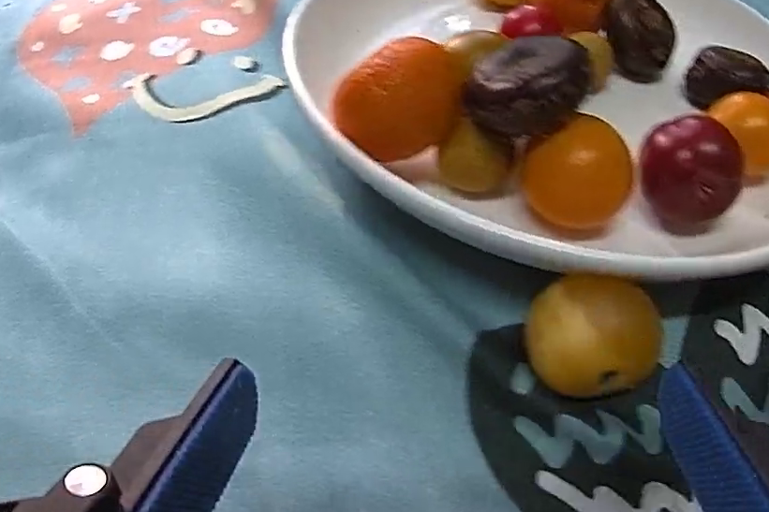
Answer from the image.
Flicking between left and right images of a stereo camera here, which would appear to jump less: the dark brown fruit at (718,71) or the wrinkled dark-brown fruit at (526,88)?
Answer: the dark brown fruit
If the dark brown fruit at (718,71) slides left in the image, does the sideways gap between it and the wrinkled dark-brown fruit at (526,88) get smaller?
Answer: yes
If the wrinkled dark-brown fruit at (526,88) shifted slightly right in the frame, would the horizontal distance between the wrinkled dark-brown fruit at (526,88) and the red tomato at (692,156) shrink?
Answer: yes
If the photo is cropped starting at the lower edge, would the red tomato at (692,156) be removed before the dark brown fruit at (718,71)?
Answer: yes
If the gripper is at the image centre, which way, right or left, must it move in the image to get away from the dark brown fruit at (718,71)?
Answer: left
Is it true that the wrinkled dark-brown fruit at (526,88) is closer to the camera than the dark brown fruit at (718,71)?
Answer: yes
